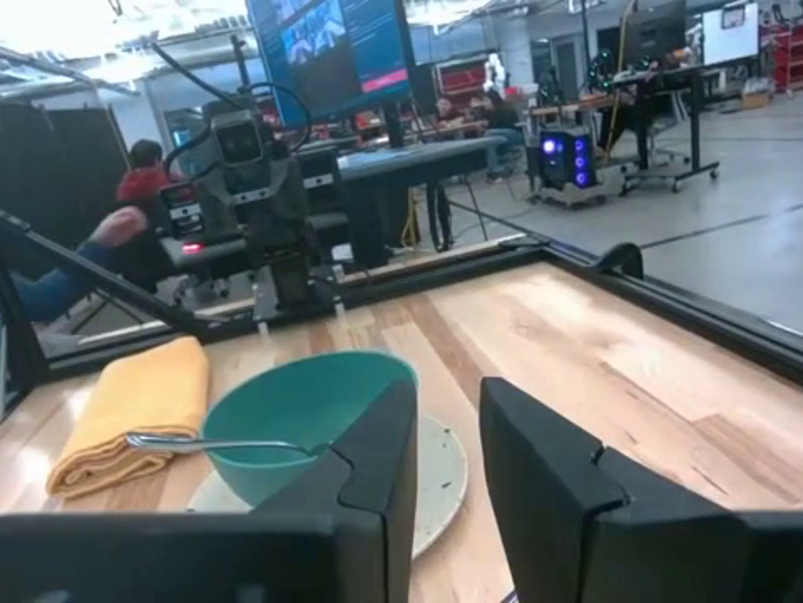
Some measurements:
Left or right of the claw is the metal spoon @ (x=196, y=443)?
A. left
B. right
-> A. left
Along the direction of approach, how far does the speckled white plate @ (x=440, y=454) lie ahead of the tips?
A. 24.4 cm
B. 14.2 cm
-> A. 24.4 cm
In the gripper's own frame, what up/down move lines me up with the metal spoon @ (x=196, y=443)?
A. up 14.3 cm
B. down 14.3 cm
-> B. down 14.3 cm
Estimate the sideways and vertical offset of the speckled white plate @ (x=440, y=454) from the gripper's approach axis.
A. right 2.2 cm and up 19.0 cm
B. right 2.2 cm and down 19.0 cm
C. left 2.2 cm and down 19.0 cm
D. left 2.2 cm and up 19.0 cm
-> B. right 2.2 cm and down 19.0 cm
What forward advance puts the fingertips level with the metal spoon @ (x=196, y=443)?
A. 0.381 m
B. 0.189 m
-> B. 0.189 m
